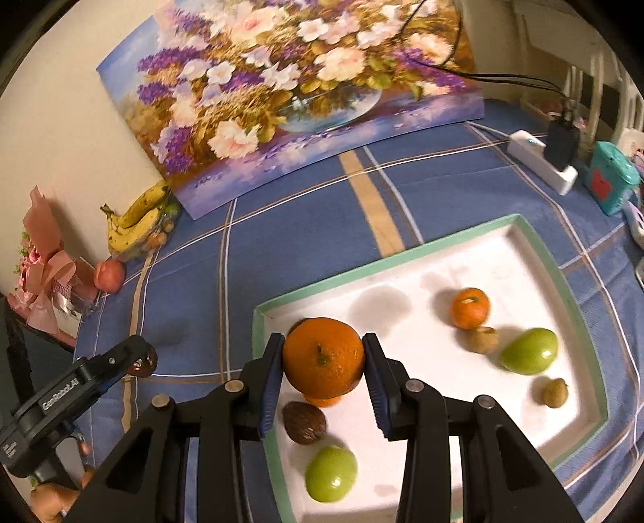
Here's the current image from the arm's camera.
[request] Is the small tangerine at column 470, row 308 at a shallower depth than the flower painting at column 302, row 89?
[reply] Yep
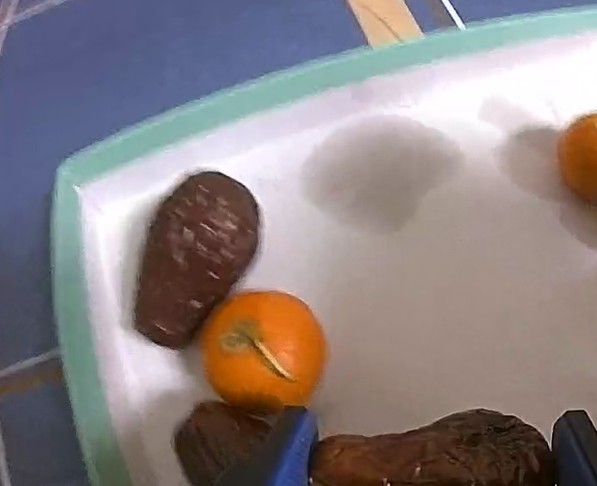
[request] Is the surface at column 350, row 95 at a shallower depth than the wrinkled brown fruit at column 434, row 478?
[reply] Nope
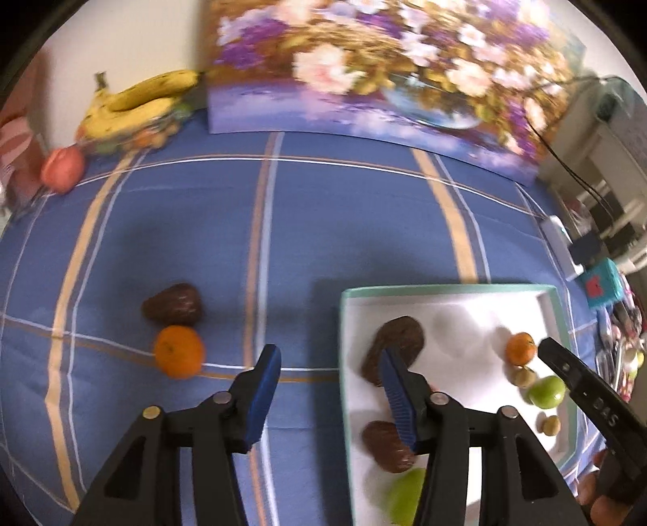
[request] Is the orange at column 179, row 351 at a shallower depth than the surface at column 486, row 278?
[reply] Yep
